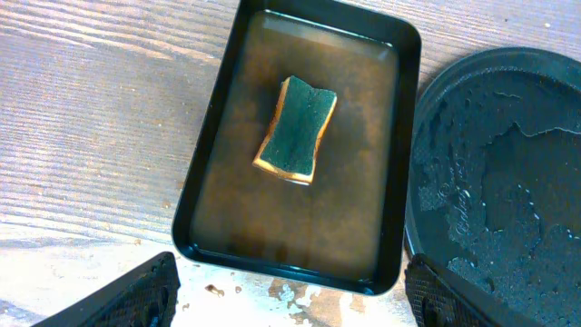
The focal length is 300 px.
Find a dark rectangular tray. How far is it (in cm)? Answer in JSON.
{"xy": [328, 13], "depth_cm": 31.1}
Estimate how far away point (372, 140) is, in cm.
30.7
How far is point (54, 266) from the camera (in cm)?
24.1
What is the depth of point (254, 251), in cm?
26.4
